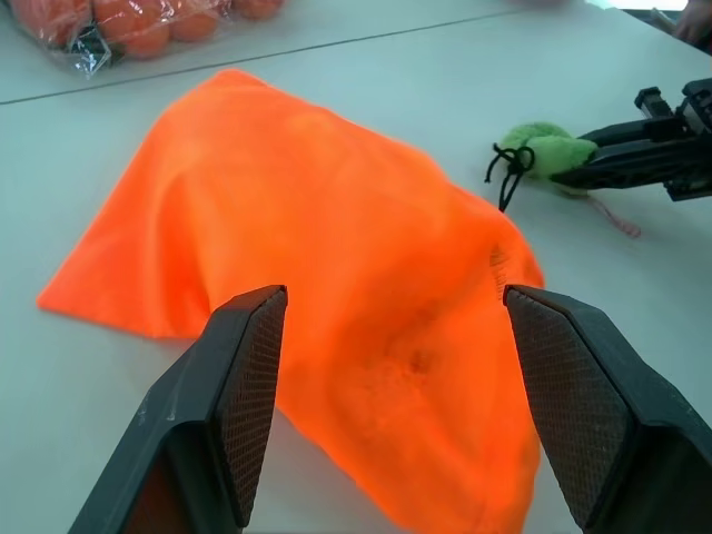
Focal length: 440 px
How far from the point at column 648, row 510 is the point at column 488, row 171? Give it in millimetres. Around 223 mm, point to point.
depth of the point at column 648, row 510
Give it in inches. The point at column 648, row 510 sits about 2.4 in away.
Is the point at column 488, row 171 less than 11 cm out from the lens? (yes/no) No.
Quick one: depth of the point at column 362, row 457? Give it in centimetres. The camera is 13.1 cm from the point at column 362, row 457.
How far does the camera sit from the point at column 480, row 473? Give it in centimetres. About 13.7 cm from the camera.
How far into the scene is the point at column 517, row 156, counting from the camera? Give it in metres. I'd say 0.249 m.
